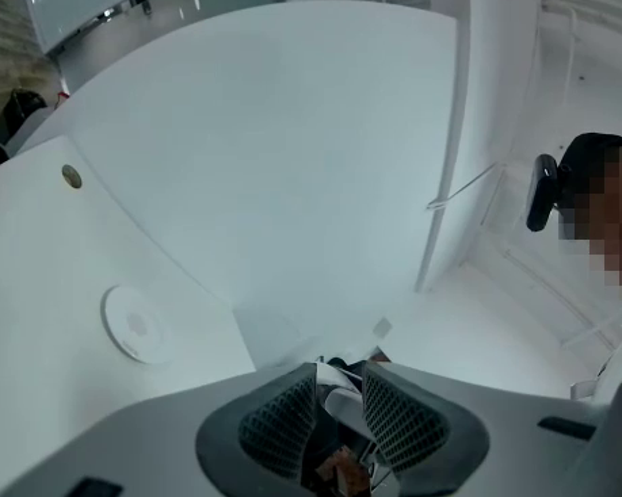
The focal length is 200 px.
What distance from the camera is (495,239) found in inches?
71.08

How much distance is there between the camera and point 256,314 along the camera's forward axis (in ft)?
3.25

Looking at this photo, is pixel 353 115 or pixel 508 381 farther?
pixel 508 381

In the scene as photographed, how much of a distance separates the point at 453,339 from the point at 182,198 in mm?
2503

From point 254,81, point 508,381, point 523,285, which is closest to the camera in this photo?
point 254,81

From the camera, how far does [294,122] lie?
58.5 cm

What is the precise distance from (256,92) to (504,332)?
2.91 metres

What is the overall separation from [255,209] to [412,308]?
208.4 cm

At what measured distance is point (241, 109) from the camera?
0.50 meters

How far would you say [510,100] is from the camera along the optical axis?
957 mm

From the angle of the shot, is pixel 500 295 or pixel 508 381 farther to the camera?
pixel 500 295

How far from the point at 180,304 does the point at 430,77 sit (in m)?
1.28

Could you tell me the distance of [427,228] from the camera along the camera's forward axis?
4.645 ft

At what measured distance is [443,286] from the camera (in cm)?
213.7

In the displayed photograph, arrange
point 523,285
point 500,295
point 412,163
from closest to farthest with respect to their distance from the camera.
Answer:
point 412,163, point 523,285, point 500,295

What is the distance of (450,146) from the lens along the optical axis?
0.98 metres

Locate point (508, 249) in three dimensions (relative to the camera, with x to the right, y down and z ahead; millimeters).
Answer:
(2240, -14, 1694)

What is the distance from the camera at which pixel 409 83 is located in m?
0.66

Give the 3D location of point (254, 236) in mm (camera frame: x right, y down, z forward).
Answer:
(-208, -45, 747)

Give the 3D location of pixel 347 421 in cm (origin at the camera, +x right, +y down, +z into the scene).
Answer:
(2.7, 15.2, 14.3)

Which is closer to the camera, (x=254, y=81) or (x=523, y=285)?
(x=254, y=81)

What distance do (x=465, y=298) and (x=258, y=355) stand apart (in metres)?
2.31

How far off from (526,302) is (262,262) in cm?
292.3
